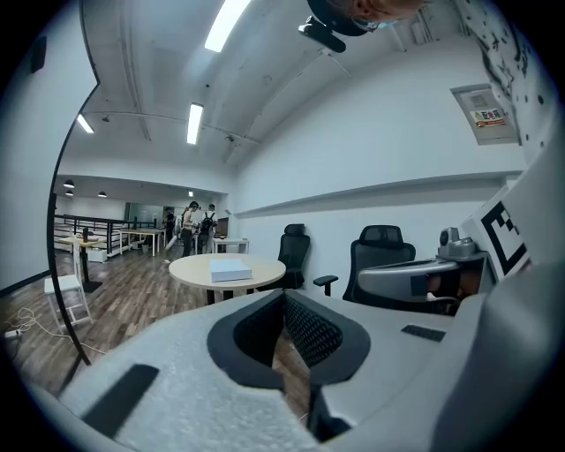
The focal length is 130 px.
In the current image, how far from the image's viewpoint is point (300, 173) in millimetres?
1724

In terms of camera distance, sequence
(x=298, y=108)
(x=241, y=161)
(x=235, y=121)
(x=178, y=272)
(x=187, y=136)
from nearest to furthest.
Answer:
(x=178, y=272) → (x=298, y=108) → (x=187, y=136) → (x=235, y=121) → (x=241, y=161)

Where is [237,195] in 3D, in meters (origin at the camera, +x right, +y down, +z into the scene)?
(-1.295, -0.814, 3.800)

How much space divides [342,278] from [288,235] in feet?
3.04

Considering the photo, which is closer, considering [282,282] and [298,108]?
[282,282]

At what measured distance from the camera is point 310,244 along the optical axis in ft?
5.50

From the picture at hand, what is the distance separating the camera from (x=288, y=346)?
0.99 m

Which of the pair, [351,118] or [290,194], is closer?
[351,118]

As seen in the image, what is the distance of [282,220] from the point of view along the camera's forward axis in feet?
7.15

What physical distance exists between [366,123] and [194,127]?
2.69 meters

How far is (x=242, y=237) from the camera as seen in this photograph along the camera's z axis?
11.748 feet

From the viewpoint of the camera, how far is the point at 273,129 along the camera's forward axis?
2.42 m

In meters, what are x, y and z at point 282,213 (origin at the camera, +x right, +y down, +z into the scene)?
(0.020, -0.163, 2.204)

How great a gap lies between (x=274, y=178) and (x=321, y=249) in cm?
142.5

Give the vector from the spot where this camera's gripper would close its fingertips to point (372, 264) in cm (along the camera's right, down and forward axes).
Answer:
(73.1, 28.3, 82.3)

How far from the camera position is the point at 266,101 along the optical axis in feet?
6.23

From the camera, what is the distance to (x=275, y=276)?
2.907 ft

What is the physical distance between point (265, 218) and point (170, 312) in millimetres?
2152

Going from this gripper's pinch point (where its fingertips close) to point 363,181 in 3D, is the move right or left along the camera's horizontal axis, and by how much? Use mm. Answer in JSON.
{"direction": "right", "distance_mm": 739}

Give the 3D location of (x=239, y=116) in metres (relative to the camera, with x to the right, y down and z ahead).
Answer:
(-0.849, -2.195, 2.266)

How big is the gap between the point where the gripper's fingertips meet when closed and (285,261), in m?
1.73

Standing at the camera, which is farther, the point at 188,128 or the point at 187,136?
the point at 187,136

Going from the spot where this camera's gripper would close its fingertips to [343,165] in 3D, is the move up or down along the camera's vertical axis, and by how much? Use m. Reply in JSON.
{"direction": "up", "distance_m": 0.642}

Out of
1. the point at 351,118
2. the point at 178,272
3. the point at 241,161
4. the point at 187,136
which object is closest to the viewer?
the point at 178,272

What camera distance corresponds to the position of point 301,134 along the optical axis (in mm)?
1753

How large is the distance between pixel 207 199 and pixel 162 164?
2590 millimetres

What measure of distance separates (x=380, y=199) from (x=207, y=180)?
419.5 cm
